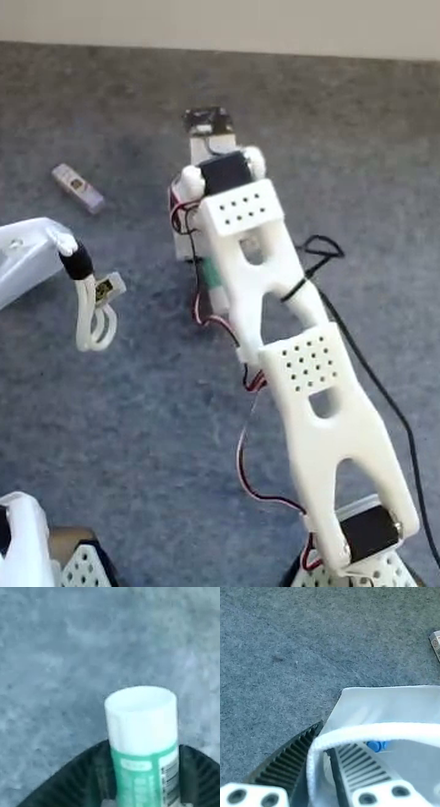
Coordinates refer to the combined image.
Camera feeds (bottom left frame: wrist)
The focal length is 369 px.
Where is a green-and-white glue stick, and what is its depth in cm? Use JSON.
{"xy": [141, 726], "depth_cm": 10.6}
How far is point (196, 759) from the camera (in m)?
0.119
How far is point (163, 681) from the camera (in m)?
0.129
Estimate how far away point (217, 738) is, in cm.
13.3
